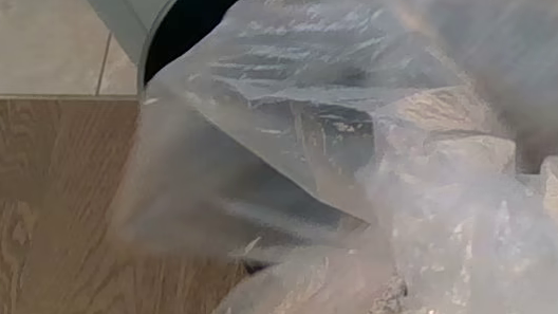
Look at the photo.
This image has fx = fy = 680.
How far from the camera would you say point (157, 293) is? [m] Approx. 0.744 metres
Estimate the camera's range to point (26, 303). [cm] Approx. 77.1 centimetres
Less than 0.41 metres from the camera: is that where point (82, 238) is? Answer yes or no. No
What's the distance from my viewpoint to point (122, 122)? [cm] Approx. 84.6 centimetres
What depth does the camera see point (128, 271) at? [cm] Approx. 76.3 centimetres
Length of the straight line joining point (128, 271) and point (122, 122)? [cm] Approx. 18.1 centimetres
